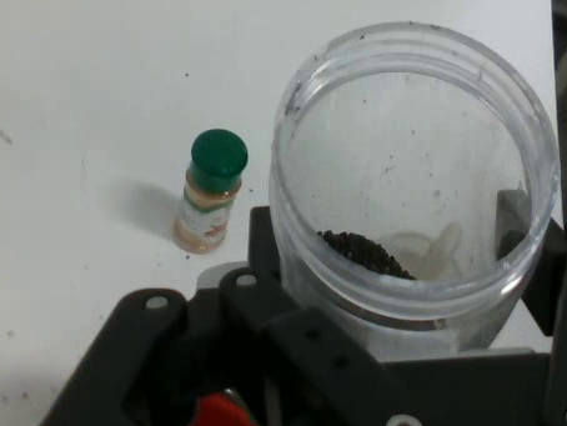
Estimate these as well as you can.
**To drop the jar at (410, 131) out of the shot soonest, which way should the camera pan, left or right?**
left

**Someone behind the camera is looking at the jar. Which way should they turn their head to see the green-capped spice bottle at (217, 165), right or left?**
left

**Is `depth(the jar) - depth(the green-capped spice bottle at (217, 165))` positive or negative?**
negative

